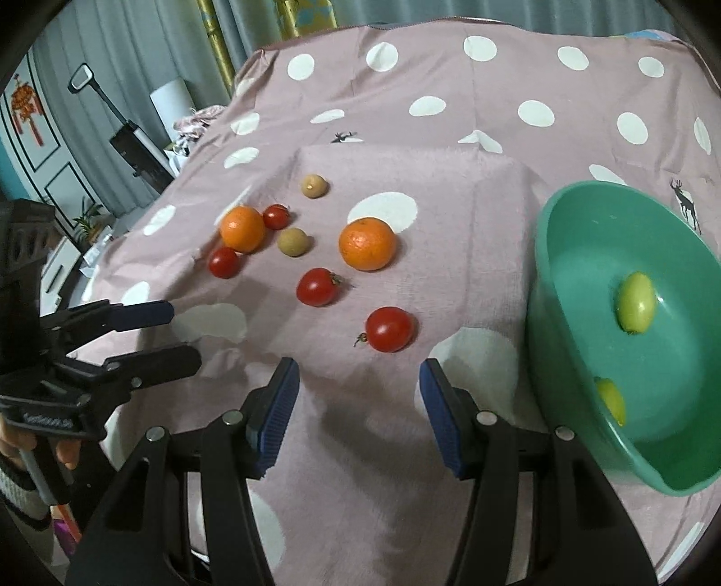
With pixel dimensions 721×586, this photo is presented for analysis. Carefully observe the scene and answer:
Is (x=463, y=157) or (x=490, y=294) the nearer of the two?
(x=490, y=294)

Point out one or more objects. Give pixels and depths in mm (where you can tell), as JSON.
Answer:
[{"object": "white lamp", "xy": [173, 99], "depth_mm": 724}, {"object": "green bowl", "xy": [630, 316]}]

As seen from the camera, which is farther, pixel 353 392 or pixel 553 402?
pixel 353 392

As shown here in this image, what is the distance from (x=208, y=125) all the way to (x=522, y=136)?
2.494 feet

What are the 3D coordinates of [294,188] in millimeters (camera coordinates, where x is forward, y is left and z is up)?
(310, 82, 128)

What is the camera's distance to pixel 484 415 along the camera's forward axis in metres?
0.074

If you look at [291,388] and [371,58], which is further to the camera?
[371,58]

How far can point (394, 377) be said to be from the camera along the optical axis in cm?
16.2

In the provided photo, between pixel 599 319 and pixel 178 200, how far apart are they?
580 mm

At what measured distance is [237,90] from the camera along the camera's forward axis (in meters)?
0.498

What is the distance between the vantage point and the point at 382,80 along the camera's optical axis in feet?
1.449

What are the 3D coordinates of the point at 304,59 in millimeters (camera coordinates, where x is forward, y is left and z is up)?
(449, 129, 531)

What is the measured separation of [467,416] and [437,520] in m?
0.074

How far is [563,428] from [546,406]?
50 mm

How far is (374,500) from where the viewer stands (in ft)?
0.344

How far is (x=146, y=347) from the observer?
0.186 m

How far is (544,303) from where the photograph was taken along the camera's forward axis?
9.5 cm

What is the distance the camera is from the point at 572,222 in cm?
14.7
